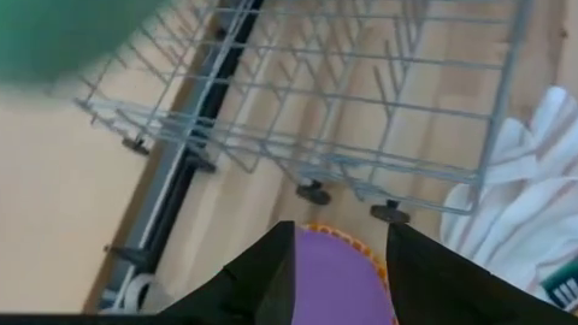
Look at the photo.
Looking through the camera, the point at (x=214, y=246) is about 51 centimetres away.
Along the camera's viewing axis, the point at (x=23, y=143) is 75 centimetres out.
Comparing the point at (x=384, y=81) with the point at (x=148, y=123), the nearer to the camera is the point at (x=384, y=81).
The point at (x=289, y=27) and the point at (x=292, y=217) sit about 32 centimetres from each other.
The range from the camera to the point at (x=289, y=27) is 63 centimetres.
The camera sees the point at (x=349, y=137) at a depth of 51 centimetres.
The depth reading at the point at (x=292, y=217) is 49 centimetres.
